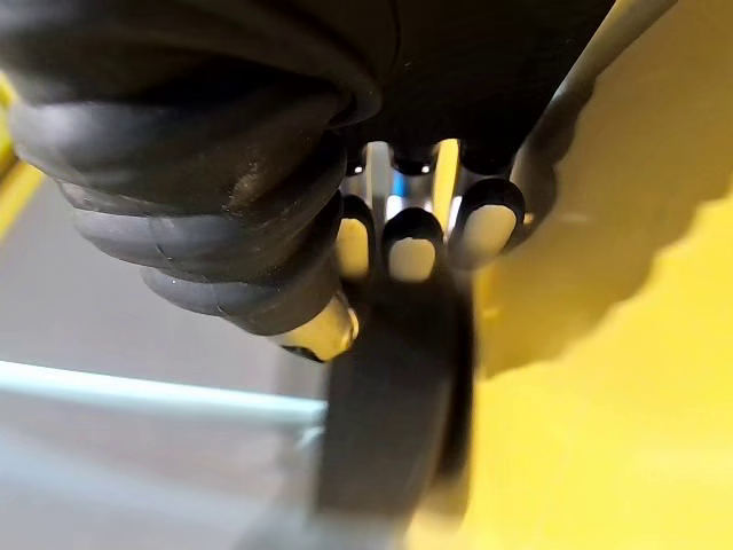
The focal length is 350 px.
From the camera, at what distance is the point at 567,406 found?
0.479 feet

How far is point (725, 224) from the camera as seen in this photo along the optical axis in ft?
0.39

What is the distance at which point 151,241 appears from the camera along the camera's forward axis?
0.06 metres

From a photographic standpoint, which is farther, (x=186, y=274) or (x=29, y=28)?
(x=186, y=274)

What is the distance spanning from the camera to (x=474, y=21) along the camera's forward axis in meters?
0.07

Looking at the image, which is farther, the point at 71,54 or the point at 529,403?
the point at 529,403

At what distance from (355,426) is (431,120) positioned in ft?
0.41

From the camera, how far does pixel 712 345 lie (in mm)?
116

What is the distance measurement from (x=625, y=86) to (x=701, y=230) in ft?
0.24

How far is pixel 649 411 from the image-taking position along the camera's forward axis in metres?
0.13

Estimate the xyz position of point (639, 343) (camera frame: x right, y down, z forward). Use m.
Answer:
(0.109, 0.021, 0.132)

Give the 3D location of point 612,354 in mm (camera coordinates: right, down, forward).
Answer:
(103, 27, 138)

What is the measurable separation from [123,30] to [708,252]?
174 millimetres

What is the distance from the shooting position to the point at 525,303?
0.16 meters

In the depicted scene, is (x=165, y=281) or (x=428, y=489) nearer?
(x=165, y=281)

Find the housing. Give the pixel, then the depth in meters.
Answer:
(388, 424), 0.152 meters

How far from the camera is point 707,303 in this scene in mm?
119

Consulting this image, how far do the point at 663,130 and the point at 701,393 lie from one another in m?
0.10
